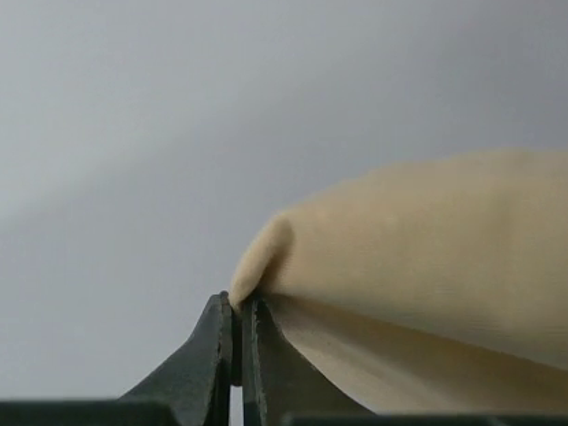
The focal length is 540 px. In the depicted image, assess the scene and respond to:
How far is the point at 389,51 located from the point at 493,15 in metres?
0.062

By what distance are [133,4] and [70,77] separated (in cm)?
6.2

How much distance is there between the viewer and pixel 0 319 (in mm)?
414

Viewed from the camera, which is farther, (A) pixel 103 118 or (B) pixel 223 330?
(A) pixel 103 118

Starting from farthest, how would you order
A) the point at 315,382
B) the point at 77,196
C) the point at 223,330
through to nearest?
the point at 77,196 → the point at 223,330 → the point at 315,382

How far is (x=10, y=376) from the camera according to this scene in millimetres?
438

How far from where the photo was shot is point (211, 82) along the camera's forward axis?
0.345 m

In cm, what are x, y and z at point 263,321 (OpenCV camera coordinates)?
(-0.5, 2.4, 11.7)

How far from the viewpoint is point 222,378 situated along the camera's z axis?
0.087m

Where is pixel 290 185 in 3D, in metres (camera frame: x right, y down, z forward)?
(0.004, -0.018, 0.371)

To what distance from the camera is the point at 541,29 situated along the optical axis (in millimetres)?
331

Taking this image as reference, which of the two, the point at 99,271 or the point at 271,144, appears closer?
the point at 271,144

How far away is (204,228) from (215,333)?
0.286m

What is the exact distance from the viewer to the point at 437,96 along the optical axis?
1.132 ft

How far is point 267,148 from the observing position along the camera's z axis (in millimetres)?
359

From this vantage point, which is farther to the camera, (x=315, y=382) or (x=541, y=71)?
(x=541, y=71)

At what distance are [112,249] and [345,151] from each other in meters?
0.185

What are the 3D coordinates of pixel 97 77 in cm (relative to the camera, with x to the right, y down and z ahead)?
(-12.1, -8.8, 34.4)

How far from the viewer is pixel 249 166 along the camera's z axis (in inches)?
14.42

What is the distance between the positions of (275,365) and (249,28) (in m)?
0.275

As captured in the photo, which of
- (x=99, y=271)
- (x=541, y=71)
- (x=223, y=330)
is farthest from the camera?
(x=99, y=271)

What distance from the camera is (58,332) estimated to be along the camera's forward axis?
423 mm

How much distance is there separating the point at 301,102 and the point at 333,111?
0.068 feet
